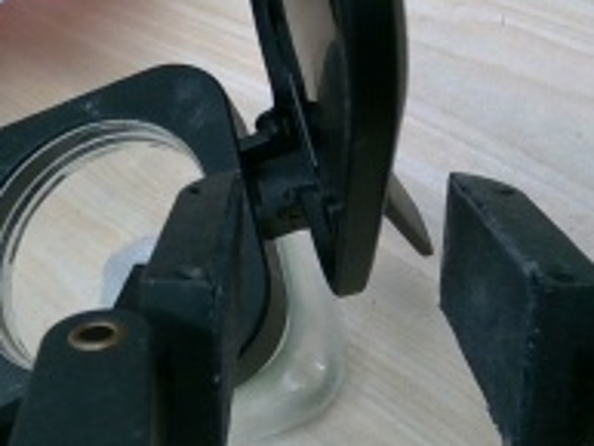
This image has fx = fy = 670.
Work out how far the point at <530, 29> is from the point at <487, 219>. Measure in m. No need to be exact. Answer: 0.16 m
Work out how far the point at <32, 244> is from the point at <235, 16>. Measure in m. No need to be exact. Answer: 0.12 m
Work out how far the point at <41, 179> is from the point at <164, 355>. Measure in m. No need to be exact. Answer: 0.10 m
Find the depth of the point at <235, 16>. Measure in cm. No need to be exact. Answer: 26 cm
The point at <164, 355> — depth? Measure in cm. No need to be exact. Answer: 8 cm
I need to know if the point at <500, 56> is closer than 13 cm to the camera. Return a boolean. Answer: false
